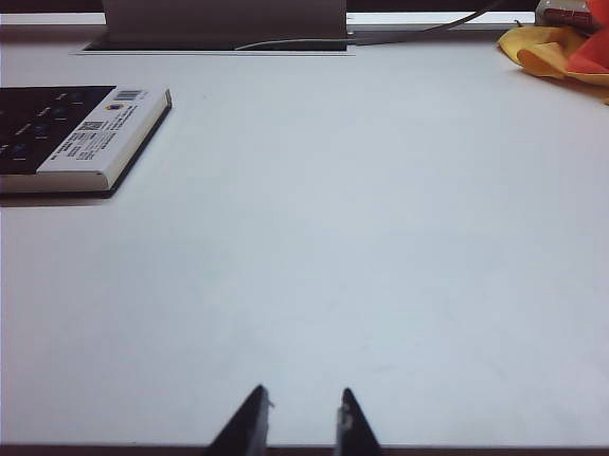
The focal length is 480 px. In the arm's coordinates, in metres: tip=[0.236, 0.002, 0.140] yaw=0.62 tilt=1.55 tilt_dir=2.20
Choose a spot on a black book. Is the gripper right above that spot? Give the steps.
Black book: at (64, 133)
Going straight down, the gripper lands: below the picture
Gap right in the picture: about -0.242 m
Gap up in the picture: about 0.312 m
Picture right, in the arm's axes = (cos(yaw), sin(yaw)) = (cos(0.62), sin(0.62)) = (0.814, 0.581)
Picture up, in the arm's axes = (-sin(yaw), cos(yaw)) = (-0.581, 0.814)
Move = gap right * picture right + gap up * picture up = -0.242 * (0.814, 0.581) + 0.312 * (-0.581, 0.814) = (-0.378, 0.113) m
New position = tip + move = (0.236, 0.002) + (-0.378, 0.113) = (-0.142, 0.115) m
Length of the move = sqrt((-0.378)^2 + 0.113^2) = 0.395 m
Lined up (within 0.02 m)? 0.395 >= 0.02, so no
